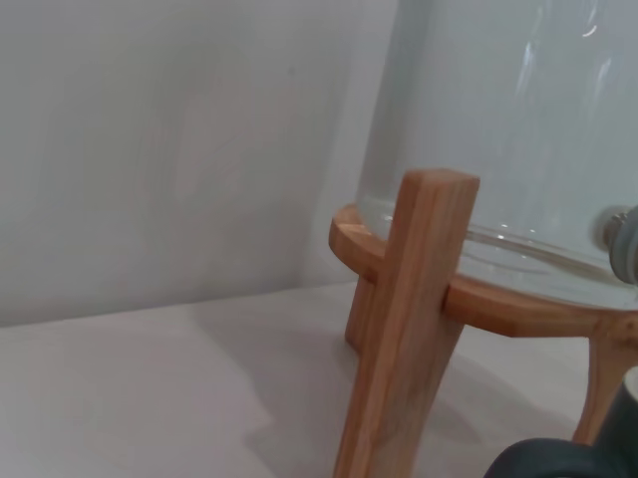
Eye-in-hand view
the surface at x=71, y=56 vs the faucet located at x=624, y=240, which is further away The surface at x=71, y=56
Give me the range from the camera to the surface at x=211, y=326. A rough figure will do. Roughly 0.39 m
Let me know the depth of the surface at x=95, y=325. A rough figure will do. Roughly 0.36 m
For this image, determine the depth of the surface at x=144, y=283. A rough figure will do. Roughly 0.40 m
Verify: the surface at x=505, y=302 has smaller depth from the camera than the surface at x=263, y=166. Yes
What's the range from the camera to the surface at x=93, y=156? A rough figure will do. Roughly 0.34 m
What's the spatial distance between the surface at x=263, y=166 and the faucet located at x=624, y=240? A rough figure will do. Roughly 0.25 m
